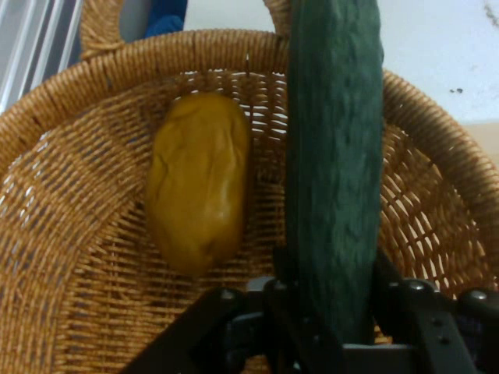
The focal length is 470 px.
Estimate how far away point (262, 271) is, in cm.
26.1
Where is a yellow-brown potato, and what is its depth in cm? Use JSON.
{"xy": [199, 179], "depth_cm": 21.6}
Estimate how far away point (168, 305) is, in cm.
26.0
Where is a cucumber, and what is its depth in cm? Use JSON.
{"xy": [336, 156], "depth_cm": 14.7}
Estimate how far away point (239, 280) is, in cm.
25.9
